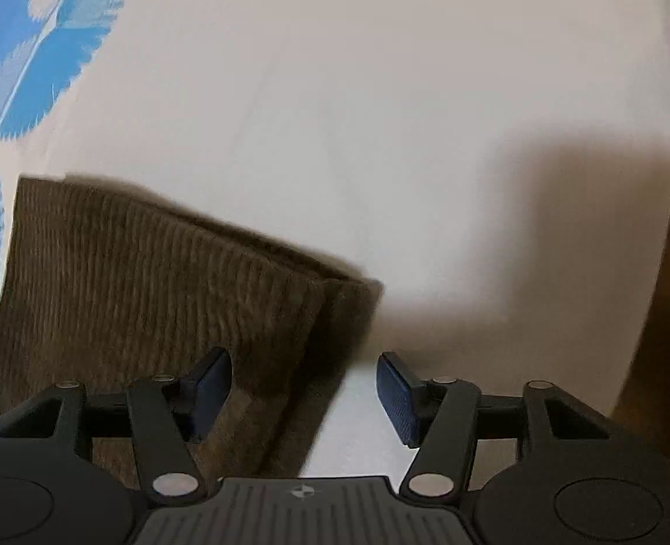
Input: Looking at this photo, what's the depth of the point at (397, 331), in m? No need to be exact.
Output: around 0.16 m
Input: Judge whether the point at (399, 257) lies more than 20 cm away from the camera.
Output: no
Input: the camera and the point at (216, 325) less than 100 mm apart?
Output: no
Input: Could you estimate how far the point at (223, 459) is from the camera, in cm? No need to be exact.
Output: around 16 cm
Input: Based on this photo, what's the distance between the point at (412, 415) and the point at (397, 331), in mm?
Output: around 66 mm
